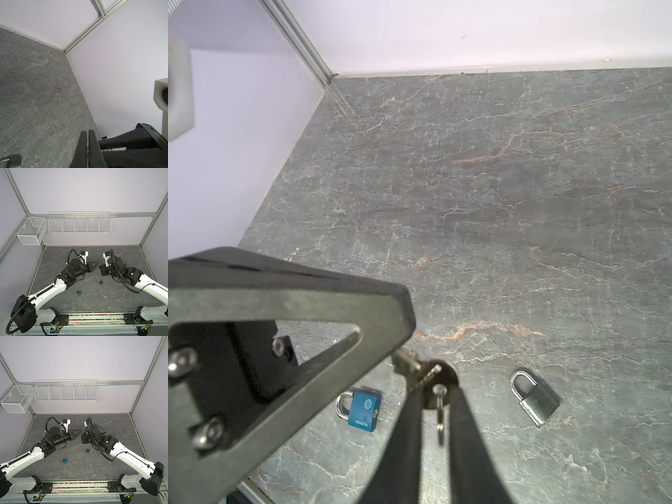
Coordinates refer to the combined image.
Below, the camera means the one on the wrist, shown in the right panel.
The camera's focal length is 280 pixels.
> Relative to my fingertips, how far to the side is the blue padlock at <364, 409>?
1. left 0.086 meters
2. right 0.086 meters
1
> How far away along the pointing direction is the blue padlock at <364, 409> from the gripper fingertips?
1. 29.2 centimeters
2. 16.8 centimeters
2
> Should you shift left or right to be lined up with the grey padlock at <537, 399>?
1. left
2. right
2
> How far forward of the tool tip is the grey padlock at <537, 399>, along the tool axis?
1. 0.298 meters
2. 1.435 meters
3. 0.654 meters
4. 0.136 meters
4
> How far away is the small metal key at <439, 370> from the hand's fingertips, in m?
0.010 meters
